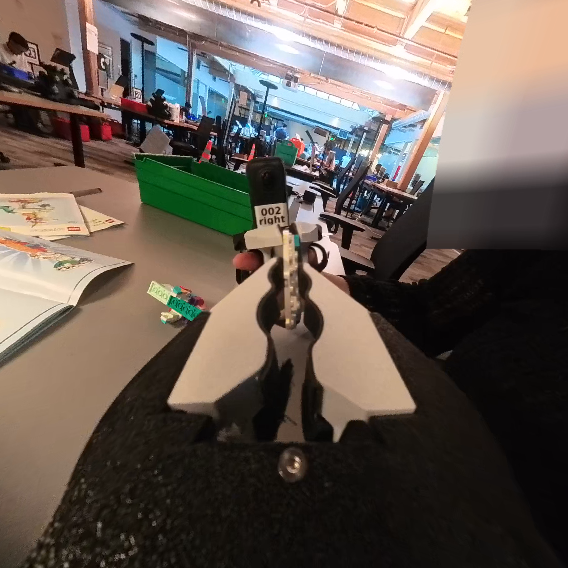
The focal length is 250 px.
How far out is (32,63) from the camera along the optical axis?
3875 millimetres

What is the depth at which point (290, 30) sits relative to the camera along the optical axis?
4558 mm

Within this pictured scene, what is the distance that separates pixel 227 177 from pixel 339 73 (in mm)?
5831

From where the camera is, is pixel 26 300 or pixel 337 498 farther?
pixel 26 300

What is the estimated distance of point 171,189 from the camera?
556mm

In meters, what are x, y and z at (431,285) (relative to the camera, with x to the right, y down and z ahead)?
(0.227, 0.004, 0.381)

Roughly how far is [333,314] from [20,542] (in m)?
0.198

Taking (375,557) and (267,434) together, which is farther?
(267,434)

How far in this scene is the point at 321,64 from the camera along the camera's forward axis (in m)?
4.936

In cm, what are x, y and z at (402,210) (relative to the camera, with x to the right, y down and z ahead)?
(212.5, -130.9, 448.8)

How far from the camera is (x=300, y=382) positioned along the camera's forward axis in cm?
26.3

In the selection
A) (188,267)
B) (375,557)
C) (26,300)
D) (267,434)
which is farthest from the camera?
(188,267)

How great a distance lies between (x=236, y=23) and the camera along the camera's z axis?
4.859 metres

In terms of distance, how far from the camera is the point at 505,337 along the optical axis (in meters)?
0.240

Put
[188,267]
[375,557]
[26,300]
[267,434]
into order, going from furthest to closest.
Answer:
[188,267], [26,300], [267,434], [375,557]

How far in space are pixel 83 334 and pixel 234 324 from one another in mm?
237

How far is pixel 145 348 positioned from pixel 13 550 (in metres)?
0.143

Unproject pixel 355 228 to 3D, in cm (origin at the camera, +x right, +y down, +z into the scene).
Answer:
(36.0, -27.7, 126.5)

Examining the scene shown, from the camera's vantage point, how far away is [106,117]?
9.583ft

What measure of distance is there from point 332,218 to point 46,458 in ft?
4.172

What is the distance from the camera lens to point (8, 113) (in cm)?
443.8

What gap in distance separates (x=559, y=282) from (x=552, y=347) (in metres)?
0.064

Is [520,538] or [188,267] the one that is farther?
[188,267]
